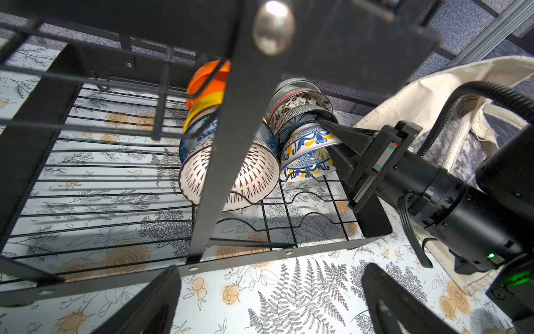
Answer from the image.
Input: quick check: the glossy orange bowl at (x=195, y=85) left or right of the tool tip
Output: left
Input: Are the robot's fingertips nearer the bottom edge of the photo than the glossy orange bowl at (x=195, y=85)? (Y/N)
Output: Y
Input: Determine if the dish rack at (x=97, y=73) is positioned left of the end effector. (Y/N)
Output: Y
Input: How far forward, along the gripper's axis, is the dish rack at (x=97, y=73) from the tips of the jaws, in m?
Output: 0.228 m
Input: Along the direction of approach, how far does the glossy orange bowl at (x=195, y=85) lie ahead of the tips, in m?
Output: 0.197 m
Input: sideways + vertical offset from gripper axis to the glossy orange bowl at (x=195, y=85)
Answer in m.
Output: left: 0.095 m, then up: 0.066 m
